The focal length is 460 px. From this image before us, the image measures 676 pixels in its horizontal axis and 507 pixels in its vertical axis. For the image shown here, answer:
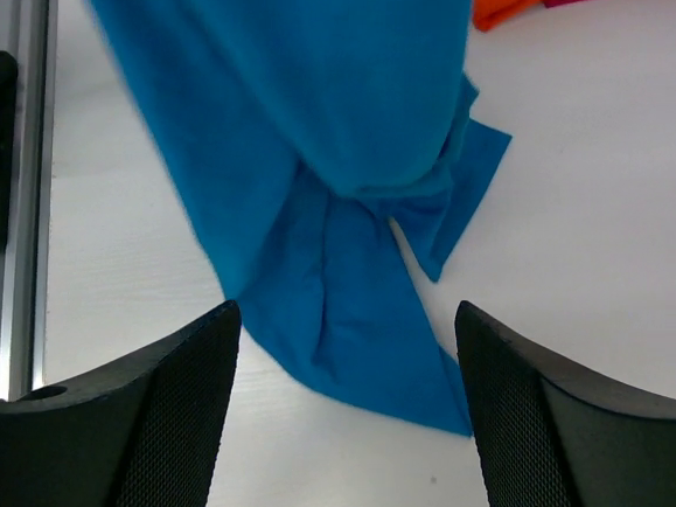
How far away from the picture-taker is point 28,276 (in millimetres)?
405

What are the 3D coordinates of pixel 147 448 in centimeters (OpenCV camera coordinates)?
(-3.4, 3.5, 8.3)

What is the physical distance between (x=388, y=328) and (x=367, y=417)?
7.4 centimetres

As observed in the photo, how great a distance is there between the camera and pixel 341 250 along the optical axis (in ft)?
1.298

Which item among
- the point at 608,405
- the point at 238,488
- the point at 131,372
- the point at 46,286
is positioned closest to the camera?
the point at 608,405

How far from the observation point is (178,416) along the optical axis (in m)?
0.097

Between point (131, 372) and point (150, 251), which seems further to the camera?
point (150, 251)

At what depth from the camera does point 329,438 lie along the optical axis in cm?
36.3

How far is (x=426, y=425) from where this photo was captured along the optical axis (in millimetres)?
351

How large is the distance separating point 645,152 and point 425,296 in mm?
249

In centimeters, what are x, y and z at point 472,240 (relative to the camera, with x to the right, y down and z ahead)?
(11.8, -1.2, 39.8)

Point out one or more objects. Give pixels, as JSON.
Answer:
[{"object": "blue shirt", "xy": [323, 148]}]

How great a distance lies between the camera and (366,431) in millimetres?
363

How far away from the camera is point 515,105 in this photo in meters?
0.429

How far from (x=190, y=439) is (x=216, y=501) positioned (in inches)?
11.76

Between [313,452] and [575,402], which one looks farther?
[313,452]

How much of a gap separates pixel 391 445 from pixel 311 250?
17.1 cm

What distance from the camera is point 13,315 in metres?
0.396
